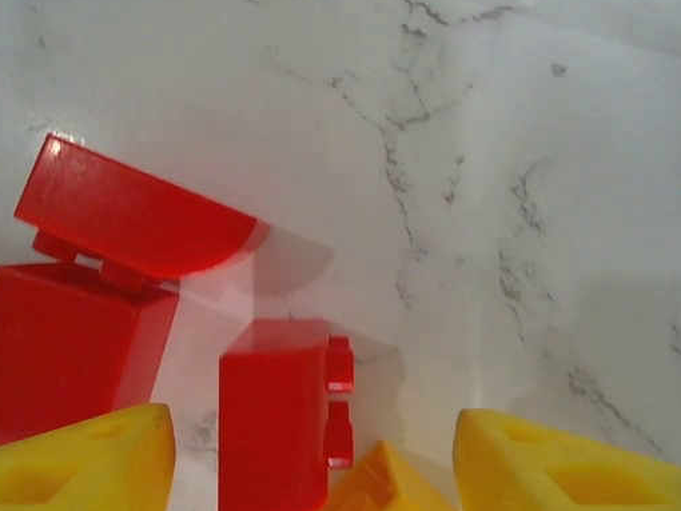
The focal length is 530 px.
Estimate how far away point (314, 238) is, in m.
0.138
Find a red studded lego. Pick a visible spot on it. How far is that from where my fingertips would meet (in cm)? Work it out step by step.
Where the fingertips would meet: pixel (315, 433), depth ≈ 9.3 cm
Red studded lego: pixel (96, 207), depth ≈ 10.7 cm
Forward = object depth − fingertip depth = 10.7 − 9.3 = 1.4 cm
Right of the fingertips ≈ -4.5 cm
Down from the fingertips ≈ -4.1 cm
Straight-line distance = √(forward² + right² + down²) = √(1.4² + (-4.5)² + (-4.1)²) = 6.2 cm
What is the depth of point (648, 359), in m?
0.135
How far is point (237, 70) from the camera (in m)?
0.139
